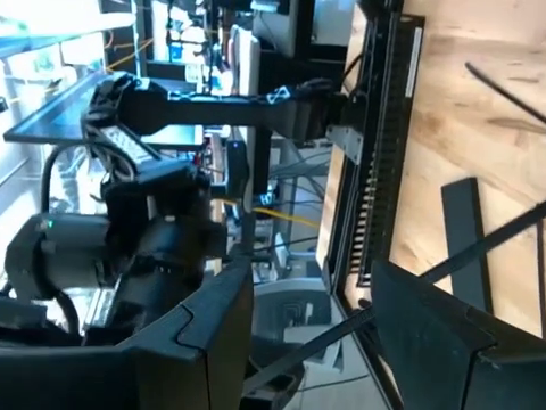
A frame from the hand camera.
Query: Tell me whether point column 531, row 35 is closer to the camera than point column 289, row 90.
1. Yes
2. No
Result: 1
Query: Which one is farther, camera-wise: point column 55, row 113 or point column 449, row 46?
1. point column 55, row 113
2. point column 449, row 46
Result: 1
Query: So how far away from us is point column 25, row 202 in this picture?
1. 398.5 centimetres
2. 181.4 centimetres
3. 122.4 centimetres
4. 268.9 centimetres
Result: 1
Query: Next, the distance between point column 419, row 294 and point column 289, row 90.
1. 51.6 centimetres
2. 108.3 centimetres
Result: 1
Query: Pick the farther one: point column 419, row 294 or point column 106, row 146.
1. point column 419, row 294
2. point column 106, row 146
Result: 2
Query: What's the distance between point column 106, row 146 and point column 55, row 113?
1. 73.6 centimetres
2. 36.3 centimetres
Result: 1
